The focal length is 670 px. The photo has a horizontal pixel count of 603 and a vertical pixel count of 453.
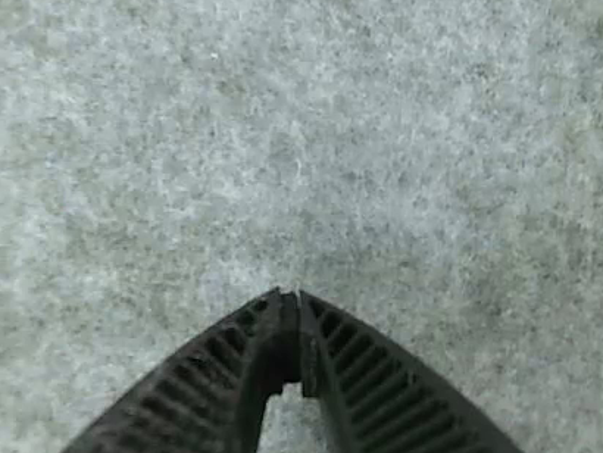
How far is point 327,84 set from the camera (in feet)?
0.470

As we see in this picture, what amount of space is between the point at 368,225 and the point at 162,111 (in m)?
0.050

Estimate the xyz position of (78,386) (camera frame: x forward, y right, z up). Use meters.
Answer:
(0.142, -0.046, -0.033)

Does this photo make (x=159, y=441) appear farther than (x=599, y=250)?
No

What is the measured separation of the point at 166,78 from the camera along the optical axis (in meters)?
0.146

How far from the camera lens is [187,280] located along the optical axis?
0.143 meters

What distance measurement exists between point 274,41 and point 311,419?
8.1 centimetres

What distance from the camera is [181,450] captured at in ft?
0.302

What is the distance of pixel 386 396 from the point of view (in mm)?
103

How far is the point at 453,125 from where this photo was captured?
0.464 feet

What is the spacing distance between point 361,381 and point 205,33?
8.3cm

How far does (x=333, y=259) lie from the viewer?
0.464 feet

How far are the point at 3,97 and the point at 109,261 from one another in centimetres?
4.2

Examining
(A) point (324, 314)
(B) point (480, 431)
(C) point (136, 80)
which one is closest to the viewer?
(B) point (480, 431)

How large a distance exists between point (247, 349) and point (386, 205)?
0.150 ft

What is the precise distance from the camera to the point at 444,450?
0.091 metres

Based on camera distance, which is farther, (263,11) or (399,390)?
(263,11)

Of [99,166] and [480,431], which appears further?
[99,166]

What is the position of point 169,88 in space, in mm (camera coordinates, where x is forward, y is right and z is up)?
(145, -28, 29)

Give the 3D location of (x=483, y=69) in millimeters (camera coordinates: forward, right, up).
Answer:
(142, 39, 34)

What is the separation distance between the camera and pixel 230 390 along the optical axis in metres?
0.104

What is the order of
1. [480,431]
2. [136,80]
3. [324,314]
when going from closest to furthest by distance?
[480,431] < [324,314] < [136,80]

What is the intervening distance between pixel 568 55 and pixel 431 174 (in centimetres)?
4.0
